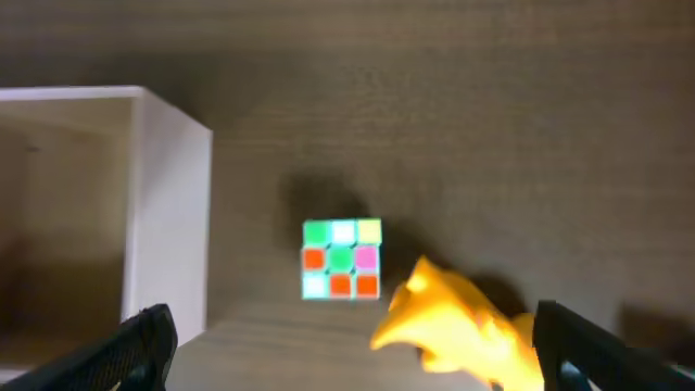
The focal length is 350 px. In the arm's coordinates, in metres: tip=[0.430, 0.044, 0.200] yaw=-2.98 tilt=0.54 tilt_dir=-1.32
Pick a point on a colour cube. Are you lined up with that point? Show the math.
Colour cube: pixel (341, 240)
Spot straight below the gripper: (356, 268)
Offset right in the image ≈ -0.011 m
Offset up in the image ≈ 0.019 m
Image right, in the arm's axes = (cos(yaw), sin(yaw)) = (cos(-2.98), sin(-2.98)) = (-0.987, -0.161)
Image up, in the arm's axes = (-sin(yaw), cos(yaw)) = (0.161, -0.987)
Move = offset right * image right + offset up * image up = -0.011 * (-0.987, -0.161) + 0.019 * (0.161, -0.987) = (0.014, -0.017) m
New position = tip + move = (0.430, 0.044) + (0.014, -0.017) = (0.444, 0.027) m
Distance to move = sqrt(0.014^2 + (-0.017)^2) = 0.022 m
Lined up (within 0.02 m)? 0.022 >= 0.02, so no
